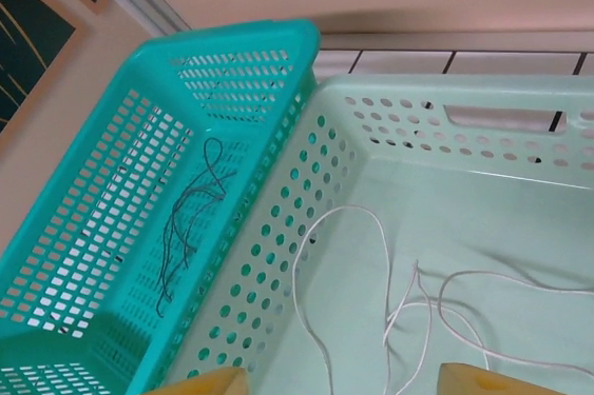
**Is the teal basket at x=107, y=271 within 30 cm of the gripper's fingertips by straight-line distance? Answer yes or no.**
No

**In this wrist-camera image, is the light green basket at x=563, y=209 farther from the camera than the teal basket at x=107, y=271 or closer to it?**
Closer

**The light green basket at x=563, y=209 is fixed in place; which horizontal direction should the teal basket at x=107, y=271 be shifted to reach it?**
Right

